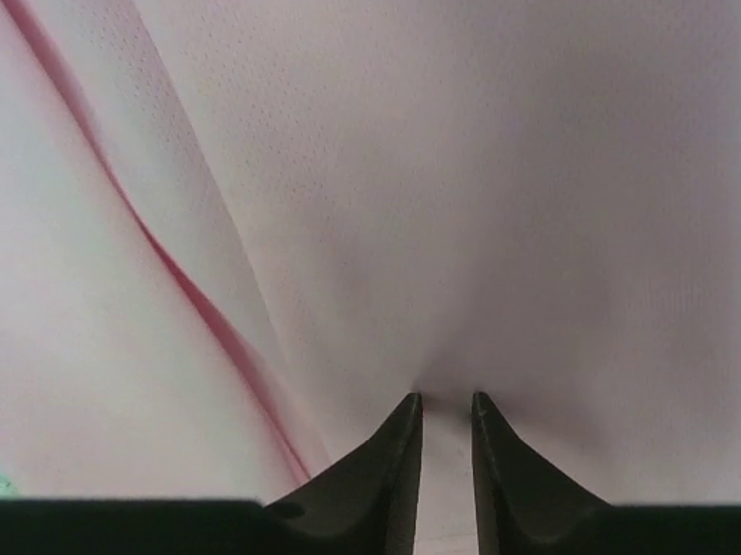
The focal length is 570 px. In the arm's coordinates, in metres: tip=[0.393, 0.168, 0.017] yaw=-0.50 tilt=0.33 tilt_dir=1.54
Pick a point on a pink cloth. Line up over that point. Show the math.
Pink cloth: at (288, 204)
Where the gripper would land: (445, 404)
Offset right in the image ≈ -0.035 m
Offset up in the image ≈ 0.053 m
Image right, in the arm's axes = (cos(yaw), sin(yaw)) = (cos(-0.50), sin(-0.50)) = (0.878, -0.479)
Image up, in the arm's axes = (-sin(yaw), cos(yaw)) = (0.479, 0.878)
Move = offset right × image right + offset up × image up = -0.035 × (0.878, -0.479) + 0.053 × (0.479, 0.878) = (-0.005, 0.063) m
Goal = tip + move = (0.393, 0.168) + (-0.005, 0.063) = (0.388, 0.231) m
Distance to move = √((-0.005)² + 0.063²) = 0.063 m
Already lined up (within 0.02 m)? 0.063 ≥ 0.02, so no
